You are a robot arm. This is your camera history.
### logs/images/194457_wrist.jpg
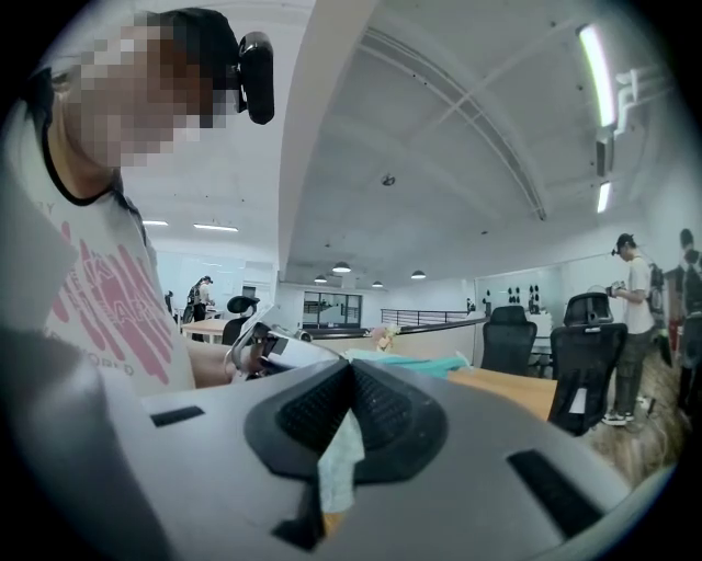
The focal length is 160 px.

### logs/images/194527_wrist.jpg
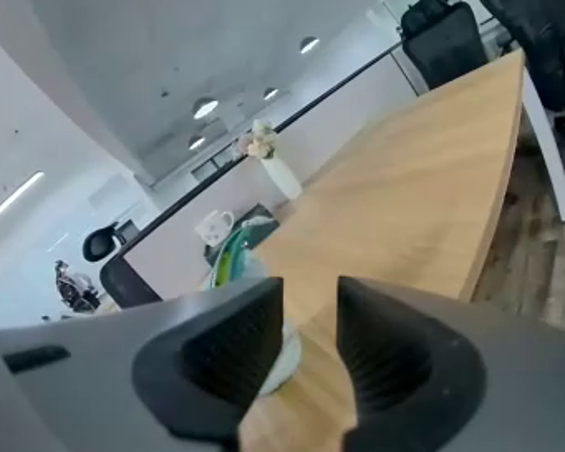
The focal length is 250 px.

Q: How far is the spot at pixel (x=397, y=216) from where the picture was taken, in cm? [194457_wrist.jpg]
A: 394 centimetres
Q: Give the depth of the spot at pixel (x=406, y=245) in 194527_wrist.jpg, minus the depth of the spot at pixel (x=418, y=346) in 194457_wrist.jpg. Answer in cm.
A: -67 centimetres
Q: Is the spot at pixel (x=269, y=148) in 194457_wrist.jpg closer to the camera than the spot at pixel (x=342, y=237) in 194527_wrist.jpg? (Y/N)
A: N
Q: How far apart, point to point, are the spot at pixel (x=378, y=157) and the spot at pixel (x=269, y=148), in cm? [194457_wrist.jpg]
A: 188 centimetres
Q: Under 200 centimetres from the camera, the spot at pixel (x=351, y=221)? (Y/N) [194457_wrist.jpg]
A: N
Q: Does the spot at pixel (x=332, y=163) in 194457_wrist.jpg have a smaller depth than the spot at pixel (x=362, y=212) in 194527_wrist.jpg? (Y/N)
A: N
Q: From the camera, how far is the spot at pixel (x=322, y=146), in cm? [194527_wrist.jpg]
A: 105 centimetres
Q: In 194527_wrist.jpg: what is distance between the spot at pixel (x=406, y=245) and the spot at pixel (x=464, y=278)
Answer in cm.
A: 11 centimetres
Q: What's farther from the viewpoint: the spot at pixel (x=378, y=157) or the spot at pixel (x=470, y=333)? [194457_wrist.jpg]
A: the spot at pixel (x=378, y=157)
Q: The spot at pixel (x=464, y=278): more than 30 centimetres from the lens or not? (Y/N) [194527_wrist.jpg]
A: N
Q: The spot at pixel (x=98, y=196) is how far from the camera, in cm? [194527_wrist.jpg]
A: 446 centimetres
